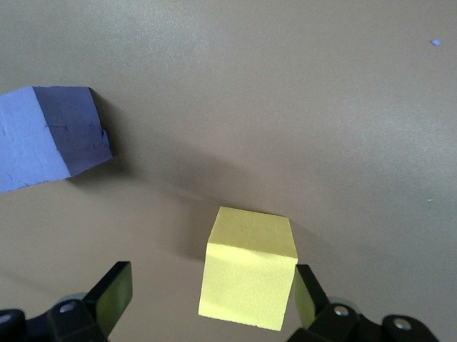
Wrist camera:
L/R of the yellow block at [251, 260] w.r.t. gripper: right
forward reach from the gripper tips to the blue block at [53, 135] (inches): 0.9
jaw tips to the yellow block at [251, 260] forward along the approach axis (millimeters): 17
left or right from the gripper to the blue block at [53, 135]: left
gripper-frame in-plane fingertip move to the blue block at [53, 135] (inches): 4.2 left; 3.4 up
